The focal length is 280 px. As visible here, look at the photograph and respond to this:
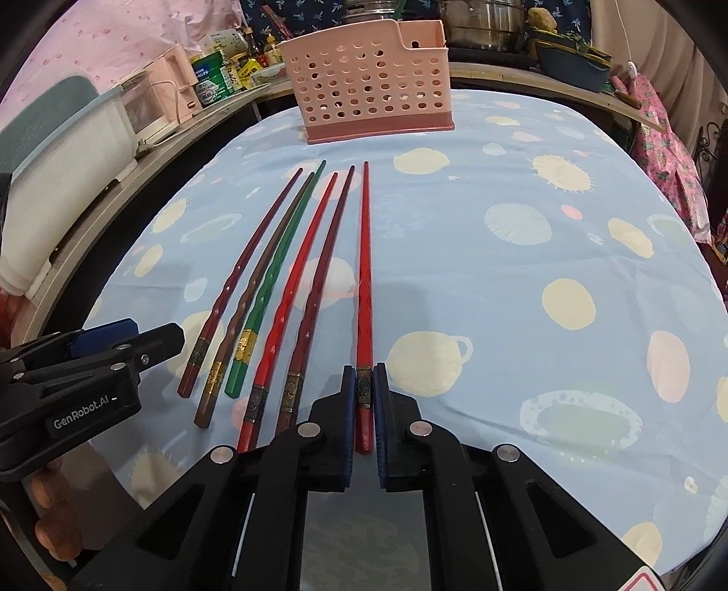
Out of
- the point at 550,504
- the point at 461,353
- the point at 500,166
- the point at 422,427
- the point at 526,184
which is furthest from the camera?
the point at 500,166

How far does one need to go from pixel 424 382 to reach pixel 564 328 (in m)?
0.082

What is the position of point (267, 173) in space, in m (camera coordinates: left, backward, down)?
(0.114, -0.288, -0.153)

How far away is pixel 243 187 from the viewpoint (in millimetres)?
281

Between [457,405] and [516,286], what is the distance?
77mm

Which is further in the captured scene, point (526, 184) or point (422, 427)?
point (526, 184)

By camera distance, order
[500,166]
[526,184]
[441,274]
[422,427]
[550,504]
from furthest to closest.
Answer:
[500,166] → [526,184] → [441,274] → [422,427] → [550,504]

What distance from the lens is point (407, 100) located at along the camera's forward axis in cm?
25.5

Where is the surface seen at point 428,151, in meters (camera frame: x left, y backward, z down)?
(-0.063, -0.247, -0.154)

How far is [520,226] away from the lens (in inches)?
6.65

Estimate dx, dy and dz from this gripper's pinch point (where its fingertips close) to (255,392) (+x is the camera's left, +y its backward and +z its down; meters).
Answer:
(0.058, -0.003, 0.008)

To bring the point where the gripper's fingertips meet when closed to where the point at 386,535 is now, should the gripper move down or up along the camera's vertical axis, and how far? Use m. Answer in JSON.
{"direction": "down", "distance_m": 0.058}

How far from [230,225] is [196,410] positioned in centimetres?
17.4

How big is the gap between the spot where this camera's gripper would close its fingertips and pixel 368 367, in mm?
7

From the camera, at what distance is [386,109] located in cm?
26.9

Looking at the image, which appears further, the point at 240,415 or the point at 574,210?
the point at 574,210

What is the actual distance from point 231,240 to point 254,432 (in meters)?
0.168

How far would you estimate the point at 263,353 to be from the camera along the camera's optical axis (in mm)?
149

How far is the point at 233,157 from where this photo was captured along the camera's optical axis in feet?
1.194

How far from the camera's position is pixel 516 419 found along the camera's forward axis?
0.105 metres

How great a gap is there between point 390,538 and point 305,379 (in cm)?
8.7

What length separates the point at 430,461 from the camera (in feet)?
0.202

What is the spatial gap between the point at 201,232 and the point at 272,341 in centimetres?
17.7

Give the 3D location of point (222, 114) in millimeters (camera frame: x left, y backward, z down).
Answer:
(298, -427, -396)

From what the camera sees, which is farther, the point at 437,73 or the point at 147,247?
the point at 147,247

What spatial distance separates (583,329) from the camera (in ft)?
0.389

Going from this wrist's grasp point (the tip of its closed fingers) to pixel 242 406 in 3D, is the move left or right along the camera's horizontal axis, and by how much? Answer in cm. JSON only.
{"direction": "left", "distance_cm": 6.7}
